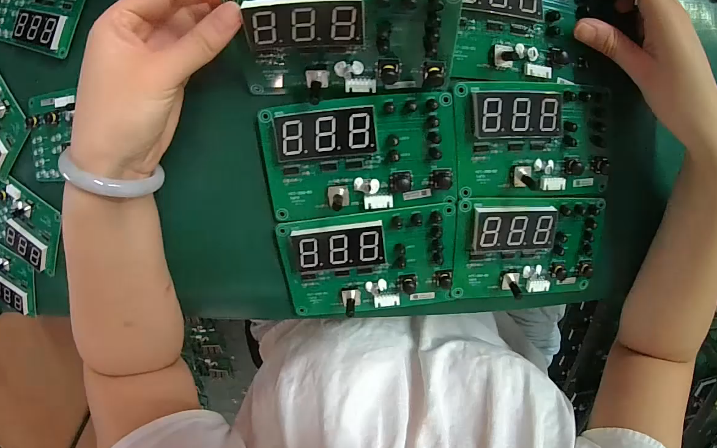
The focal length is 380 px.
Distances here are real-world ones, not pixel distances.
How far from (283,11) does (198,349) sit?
1084 millimetres

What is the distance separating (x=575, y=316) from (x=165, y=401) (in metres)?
0.90

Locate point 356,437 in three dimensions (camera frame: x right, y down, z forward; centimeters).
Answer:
(0.3, 14.2, 22.6)

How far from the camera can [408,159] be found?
0.23 meters

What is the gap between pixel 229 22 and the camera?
163 mm

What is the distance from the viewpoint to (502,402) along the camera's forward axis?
245 mm

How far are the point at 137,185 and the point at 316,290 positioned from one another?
0.14 m

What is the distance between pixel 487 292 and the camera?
267 mm

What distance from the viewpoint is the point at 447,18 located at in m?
0.17

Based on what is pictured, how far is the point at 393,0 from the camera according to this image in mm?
164

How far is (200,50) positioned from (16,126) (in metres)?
0.22

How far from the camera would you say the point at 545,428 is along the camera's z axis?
233 mm

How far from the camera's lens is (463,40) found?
0.681 ft

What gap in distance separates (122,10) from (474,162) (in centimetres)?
22.2

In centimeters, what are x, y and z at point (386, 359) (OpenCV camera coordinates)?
(2.4, 10.3, 27.8)

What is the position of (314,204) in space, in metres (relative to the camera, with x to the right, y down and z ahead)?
(-0.029, -0.013, 0.247)

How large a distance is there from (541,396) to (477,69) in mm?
243

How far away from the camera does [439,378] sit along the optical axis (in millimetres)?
273
